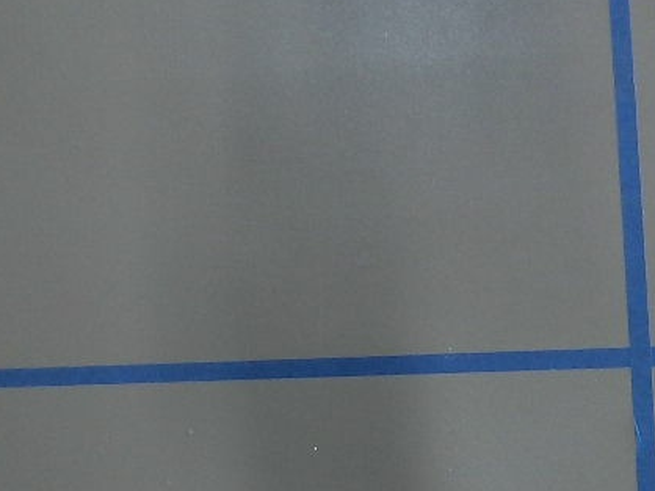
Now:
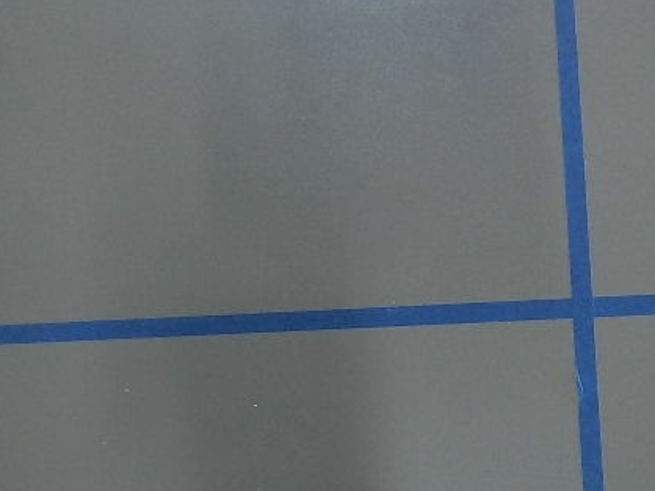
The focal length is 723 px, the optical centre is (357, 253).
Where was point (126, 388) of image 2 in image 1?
[190, 429]
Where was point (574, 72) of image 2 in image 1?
[632, 122]
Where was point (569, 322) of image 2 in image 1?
[627, 371]
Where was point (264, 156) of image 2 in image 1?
[323, 204]
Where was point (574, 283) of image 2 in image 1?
[632, 332]
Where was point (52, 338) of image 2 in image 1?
[119, 380]
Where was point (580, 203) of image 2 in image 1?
[638, 252]
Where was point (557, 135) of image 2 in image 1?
[614, 184]
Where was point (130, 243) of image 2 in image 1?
[194, 289]
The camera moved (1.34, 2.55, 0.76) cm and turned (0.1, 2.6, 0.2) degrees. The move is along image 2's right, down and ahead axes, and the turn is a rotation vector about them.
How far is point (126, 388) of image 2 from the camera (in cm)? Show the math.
In image 1: (190, 429)
Lens distortion: small
Corrected for the turn = (190, 429) rotated by (-0.1, -2.6, -0.2) degrees = (156, 433)
Disparity in y = 433 - 388 = 45 px
Pixels from centre = 433 - 253 = 180 px
Depth = (focal length * move down - pixels from centre * move ahead) / disparity = (723 * 2.55 - 180 * 0.76) / 45 = (1843.65 - 136.8) / 45 = 1706.85 / 45 = 37.9 cm
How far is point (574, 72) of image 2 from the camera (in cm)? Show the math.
In image 1: (632, 122)
Lens distortion: small
Corrected for the turn = (632, 122) rotated by (-0.1, -2.6, -0.2) degrees = (595, 124)
Disparity in y = 124 - 72 = 52 px
Pixels from centre = 124 - 253 = -129 px
Depth = (focal length * move down - pixels from centre * move ahead) / disparity = (723 * 2.55 - (-129) * 0.76) / 52 = (1843.65 - (-98.04)) / 52 = 1941.69 / 52 = 37.3 cm
